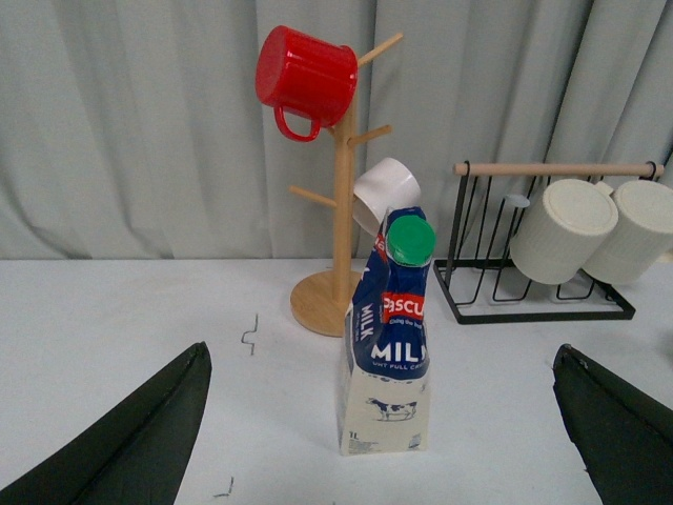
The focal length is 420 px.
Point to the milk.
391,347

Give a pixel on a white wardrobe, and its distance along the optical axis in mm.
white wardrobe not found

